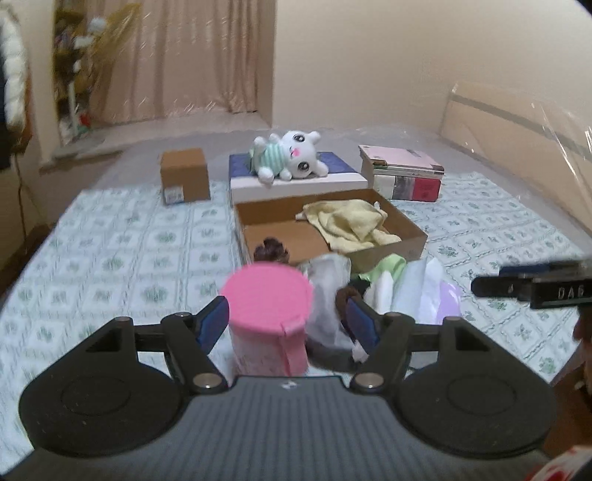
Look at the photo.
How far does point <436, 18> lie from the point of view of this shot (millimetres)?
It's roughly 1192 millimetres from the lens.

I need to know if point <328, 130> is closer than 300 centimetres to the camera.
yes

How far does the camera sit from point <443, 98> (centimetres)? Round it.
It's about 152 centimetres away.

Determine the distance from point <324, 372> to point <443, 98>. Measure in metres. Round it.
About 1.93 metres, straight-line.

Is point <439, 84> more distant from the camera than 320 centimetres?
no

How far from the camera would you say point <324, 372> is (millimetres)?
Depth: 320 millimetres.

